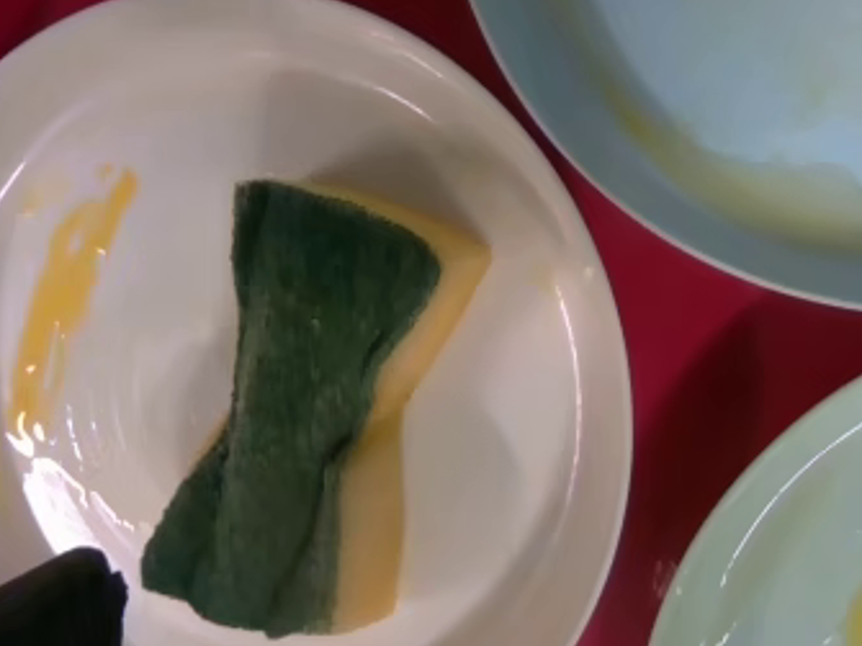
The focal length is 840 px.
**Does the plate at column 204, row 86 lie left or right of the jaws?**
It's left for the plate at column 204, row 86.

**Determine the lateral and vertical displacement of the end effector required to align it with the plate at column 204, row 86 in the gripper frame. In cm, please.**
Shift 8 centimeters left and 3 centimeters up.

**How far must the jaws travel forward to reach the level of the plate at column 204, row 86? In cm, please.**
13 centimeters in the pointing direction.

